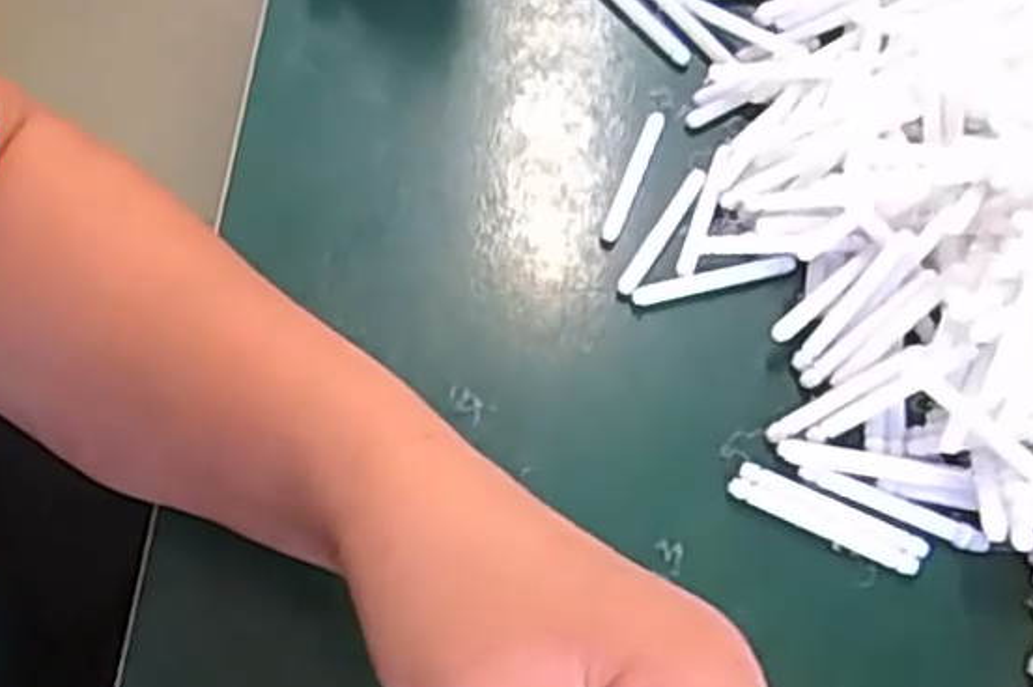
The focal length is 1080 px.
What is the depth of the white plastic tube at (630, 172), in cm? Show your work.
Opposite edges: (660, 111), (604, 248)
Real span ≈ 5.5 cm
Span in pixels = sqrt((660 - 604)^2 + (248 - 111)^2) = 148 px
Depth = focal length * real span / span in pixels = 1080 * 5.5 / 148 = 40.1 cm
